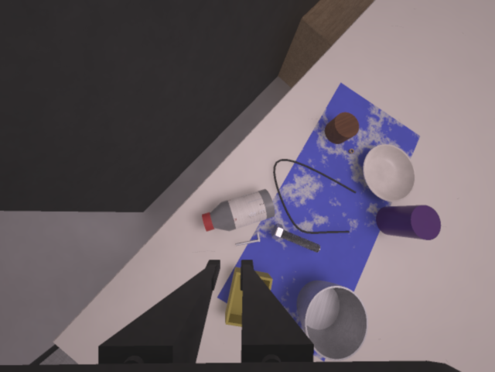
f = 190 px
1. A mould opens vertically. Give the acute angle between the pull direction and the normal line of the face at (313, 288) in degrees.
~80°
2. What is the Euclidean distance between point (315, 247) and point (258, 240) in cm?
~10.3 centimetres
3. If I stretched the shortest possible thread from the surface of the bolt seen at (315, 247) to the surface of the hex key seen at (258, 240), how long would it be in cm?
~2.2 centimetres
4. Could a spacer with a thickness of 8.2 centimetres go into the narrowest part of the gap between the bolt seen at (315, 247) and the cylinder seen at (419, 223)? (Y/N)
Y
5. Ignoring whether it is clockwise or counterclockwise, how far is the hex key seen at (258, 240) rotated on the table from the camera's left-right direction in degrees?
~9°
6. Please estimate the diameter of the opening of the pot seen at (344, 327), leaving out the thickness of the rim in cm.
~9.9 centimetres
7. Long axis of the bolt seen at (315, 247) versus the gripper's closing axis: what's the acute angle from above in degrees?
~22°
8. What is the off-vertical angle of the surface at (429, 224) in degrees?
~90°
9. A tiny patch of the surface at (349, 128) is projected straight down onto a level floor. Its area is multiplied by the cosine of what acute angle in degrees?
~0°
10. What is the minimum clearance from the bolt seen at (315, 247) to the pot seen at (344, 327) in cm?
~4.8 centimetres
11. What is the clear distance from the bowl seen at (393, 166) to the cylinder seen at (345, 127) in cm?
~4.6 centimetres
